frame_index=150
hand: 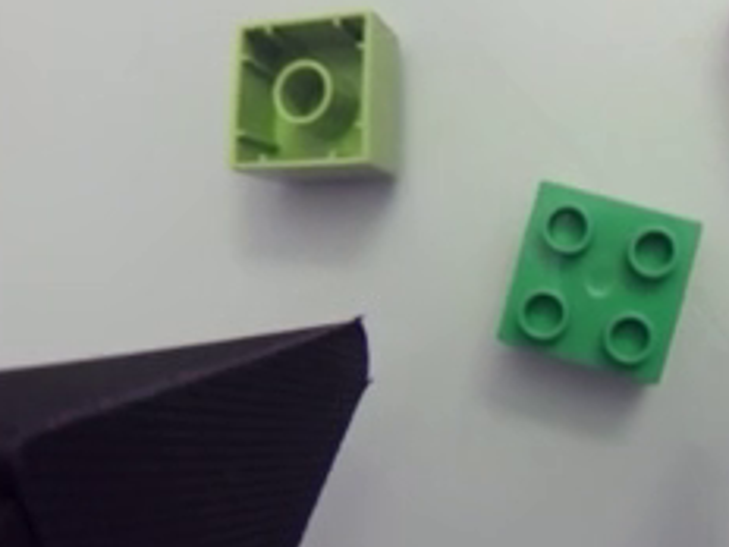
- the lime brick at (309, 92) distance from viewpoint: 5.9 in
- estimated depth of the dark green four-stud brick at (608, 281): 4.9 in
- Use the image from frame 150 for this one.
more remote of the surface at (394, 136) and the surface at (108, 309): The surface at (108, 309)
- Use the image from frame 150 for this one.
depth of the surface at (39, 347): 7.8 in
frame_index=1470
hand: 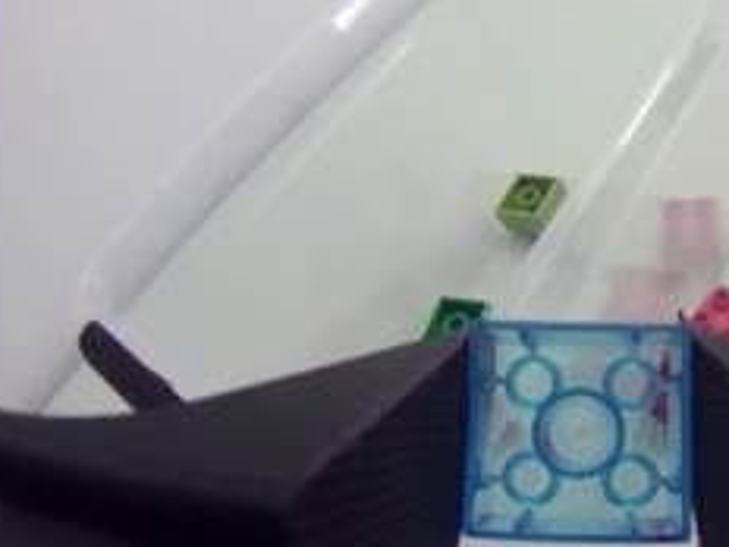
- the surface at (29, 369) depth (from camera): 21.6 in
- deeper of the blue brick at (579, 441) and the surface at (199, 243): The surface at (199, 243)
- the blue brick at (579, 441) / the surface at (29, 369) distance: 21.9 in
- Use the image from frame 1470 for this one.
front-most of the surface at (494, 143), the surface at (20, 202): The surface at (494, 143)
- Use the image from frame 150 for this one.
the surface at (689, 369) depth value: 5.3 in
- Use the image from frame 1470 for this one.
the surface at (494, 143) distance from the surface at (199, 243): 7.7 in
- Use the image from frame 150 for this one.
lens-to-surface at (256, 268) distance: 6.7 in
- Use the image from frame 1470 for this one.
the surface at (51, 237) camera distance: 21.0 in
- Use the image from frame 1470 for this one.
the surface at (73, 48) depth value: 19.6 in
